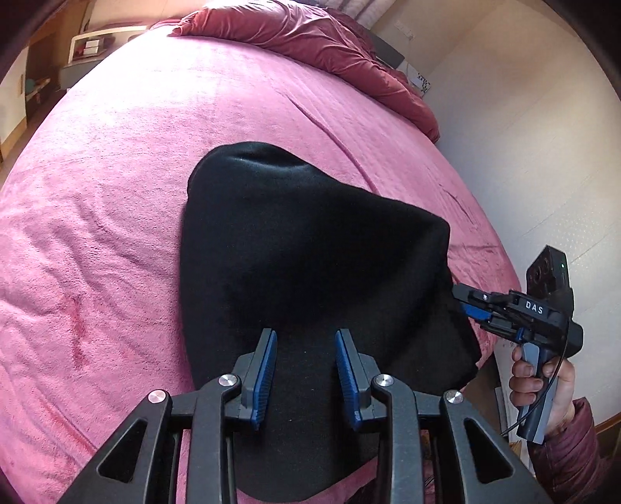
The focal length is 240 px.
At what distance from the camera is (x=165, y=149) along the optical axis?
0.668 feet

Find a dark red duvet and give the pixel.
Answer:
(330, 43)

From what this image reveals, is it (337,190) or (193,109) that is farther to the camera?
(193,109)

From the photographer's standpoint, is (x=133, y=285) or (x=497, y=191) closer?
(x=133, y=285)

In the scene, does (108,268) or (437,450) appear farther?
(108,268)

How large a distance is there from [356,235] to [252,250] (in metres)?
0.081

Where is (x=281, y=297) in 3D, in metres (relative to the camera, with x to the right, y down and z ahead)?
(-0.014, 0.017, 0.145)

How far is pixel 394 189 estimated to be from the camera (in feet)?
1.373

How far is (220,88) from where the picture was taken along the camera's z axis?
0.317 meters

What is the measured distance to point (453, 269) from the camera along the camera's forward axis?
0.407m

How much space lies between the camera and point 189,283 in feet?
0.455

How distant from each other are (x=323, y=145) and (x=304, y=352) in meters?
0.346

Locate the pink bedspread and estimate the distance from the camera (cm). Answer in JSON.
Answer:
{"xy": [117, 194], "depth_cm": 15.3}

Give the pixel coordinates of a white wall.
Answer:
(524, 136)

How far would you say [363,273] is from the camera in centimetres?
17.7

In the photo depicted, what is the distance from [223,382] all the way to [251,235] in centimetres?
9.9

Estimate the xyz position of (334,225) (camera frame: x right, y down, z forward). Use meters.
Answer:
(0.022, -0.033, 0.171)

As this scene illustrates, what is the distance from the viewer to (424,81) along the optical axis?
1536 millimetres

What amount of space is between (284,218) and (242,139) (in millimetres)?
188

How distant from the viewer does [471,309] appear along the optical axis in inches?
10.00

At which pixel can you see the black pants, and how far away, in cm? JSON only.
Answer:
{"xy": [311, 233], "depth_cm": 16.2}
